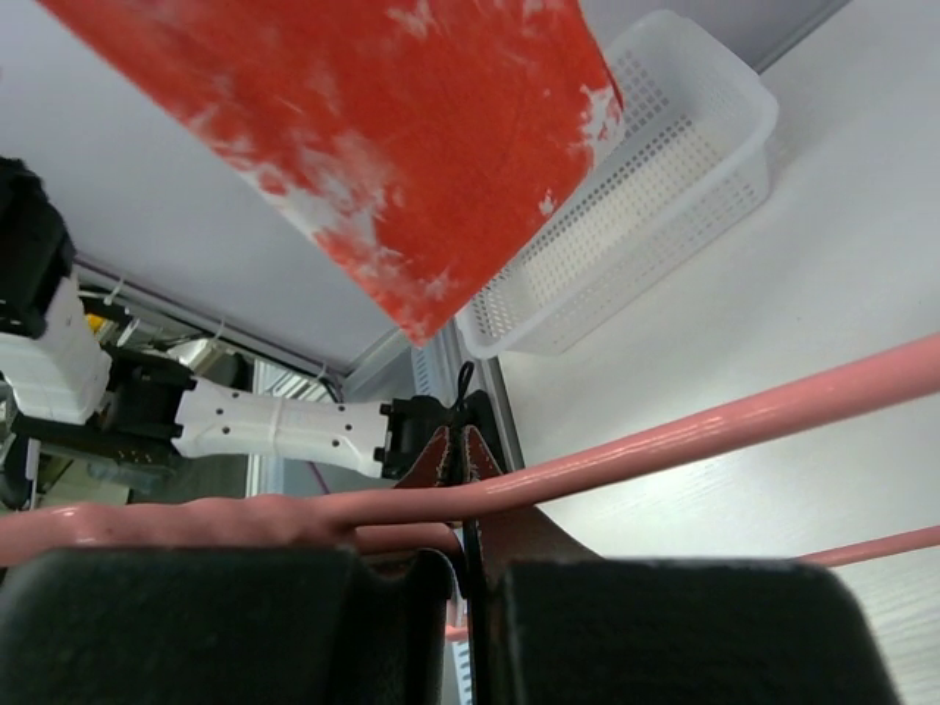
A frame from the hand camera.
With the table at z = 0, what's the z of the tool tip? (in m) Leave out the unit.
0.375

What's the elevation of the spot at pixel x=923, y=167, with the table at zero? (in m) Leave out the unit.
0.000

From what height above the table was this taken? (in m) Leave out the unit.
0.473

